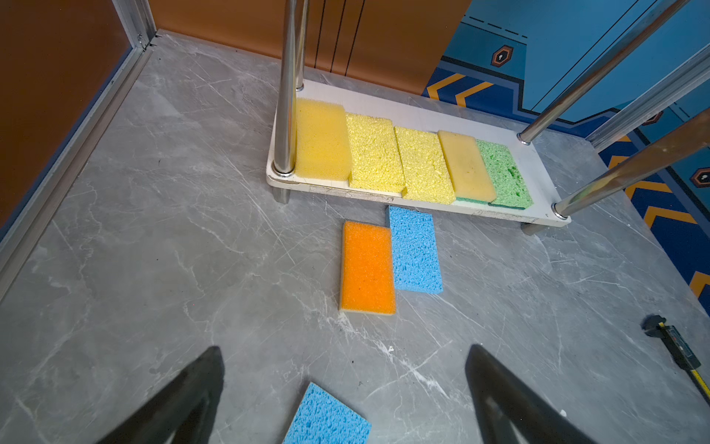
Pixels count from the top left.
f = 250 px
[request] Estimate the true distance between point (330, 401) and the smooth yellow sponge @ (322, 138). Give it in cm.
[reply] 28.1 cm
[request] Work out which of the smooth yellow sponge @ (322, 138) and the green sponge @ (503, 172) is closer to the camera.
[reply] the smooth yellow sponge
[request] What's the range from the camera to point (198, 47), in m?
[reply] 0.474 m
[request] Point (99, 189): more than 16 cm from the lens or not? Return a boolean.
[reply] true
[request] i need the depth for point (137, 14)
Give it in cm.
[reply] 45.3 cm
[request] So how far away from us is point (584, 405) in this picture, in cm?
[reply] 34.2 cm
